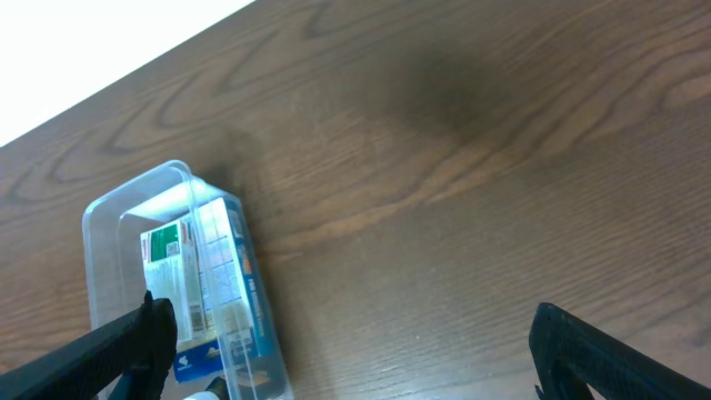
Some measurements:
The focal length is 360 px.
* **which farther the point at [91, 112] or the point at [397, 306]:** point at [91, 112]
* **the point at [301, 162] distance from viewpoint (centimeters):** 41
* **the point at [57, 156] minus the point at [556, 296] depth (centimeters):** 24
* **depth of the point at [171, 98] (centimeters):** 49
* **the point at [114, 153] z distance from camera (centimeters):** 50
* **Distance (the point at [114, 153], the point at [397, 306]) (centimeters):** 44
